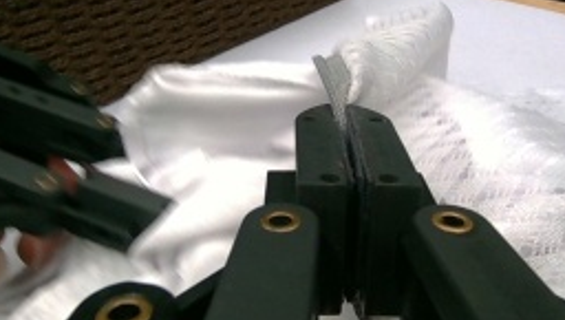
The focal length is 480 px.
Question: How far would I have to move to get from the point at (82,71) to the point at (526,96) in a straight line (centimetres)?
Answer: 32.3 centimetres

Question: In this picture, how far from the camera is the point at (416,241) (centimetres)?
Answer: 7.0 centimetres

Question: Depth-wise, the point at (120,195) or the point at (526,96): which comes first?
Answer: The point at (120,195)

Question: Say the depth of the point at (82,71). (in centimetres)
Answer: 36.3 centimetres

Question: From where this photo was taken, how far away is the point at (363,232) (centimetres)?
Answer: 8.2 centimetres

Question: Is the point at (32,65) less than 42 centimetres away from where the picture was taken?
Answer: Yes

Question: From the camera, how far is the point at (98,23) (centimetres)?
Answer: 35.2 centimetres

